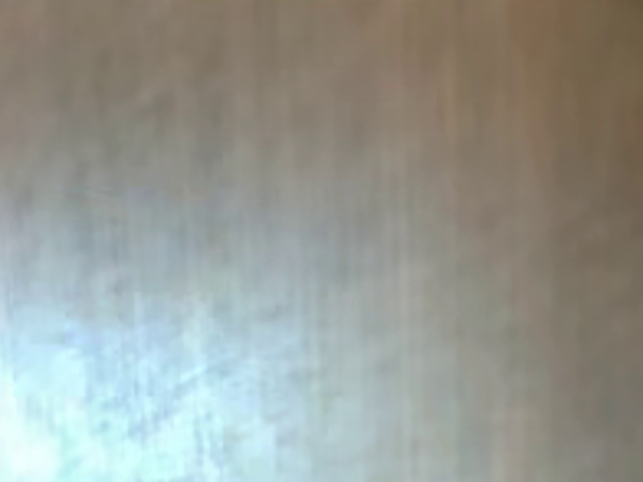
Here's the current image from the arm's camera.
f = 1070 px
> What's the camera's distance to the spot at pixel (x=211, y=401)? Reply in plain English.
The distance from the camera to the spot at pixel (x=211, y=401) is 17.7 cm.
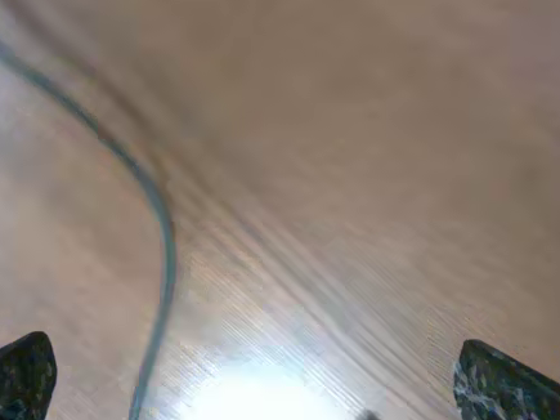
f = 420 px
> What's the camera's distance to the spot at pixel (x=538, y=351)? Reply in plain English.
The distance from the camera to the spot at pixel (x=538, y=351) is 28.2 cm.
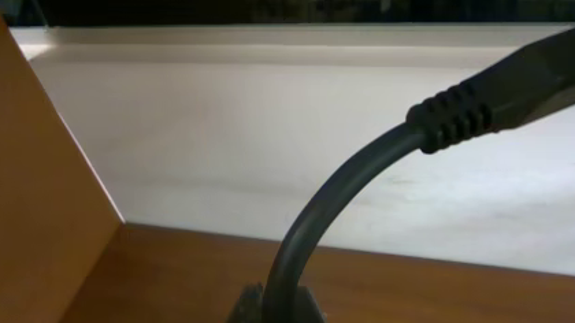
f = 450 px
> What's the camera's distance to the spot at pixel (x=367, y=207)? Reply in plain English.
The distance from the camera to the spot at pixel (x=367, y=207) is 69.0 cm.
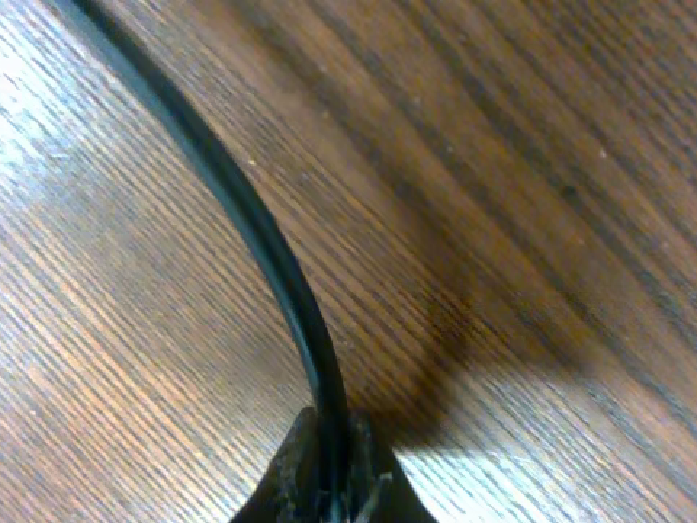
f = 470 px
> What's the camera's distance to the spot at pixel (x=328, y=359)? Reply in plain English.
The distance from the camera to the spot at pixel (x=328, y=359) is 9.2 cm.
